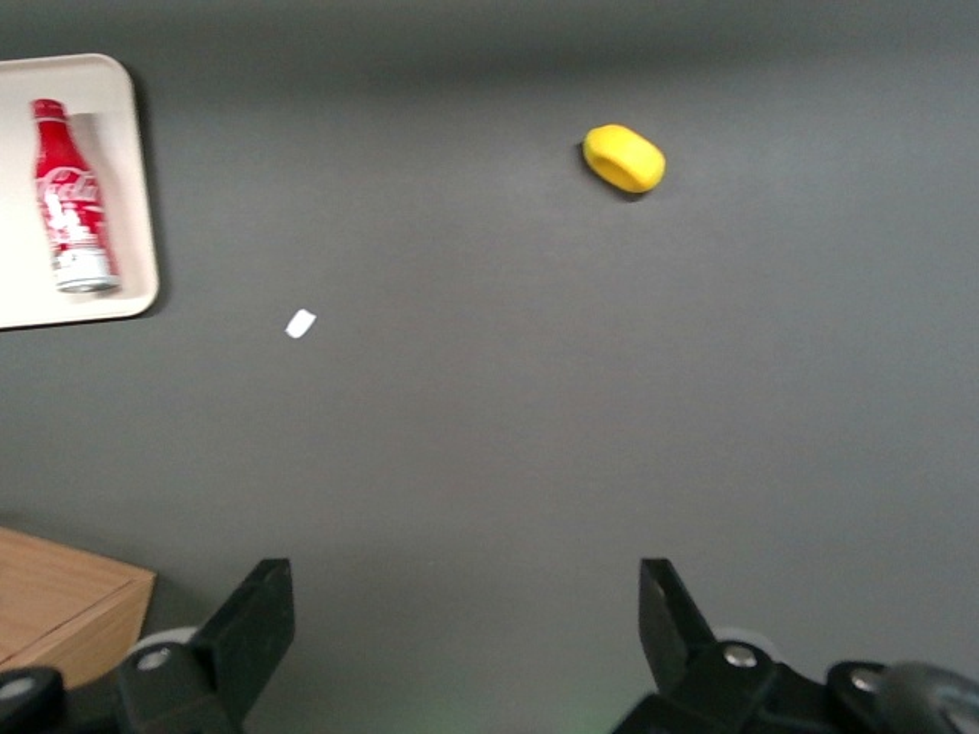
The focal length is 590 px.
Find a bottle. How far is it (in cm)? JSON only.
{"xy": [69, 198], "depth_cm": 57.0}
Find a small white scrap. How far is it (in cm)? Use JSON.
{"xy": [303, 320], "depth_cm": 62.3}
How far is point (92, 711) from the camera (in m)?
0.093
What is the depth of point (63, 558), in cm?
60.9
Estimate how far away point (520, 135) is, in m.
0.613
